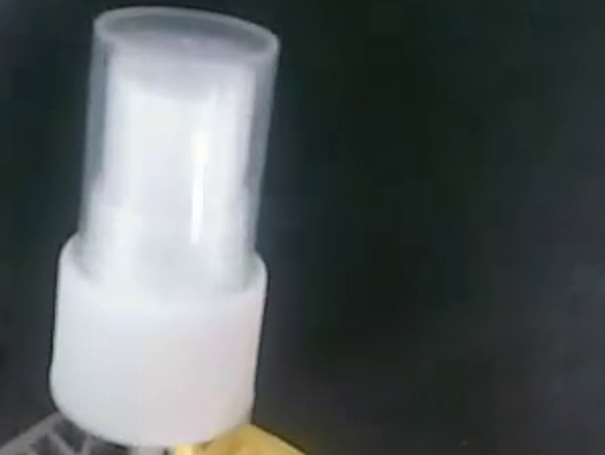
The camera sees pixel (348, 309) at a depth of 121 mm.
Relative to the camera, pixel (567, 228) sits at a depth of 121 mm.
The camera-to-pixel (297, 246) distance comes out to 115 mm.
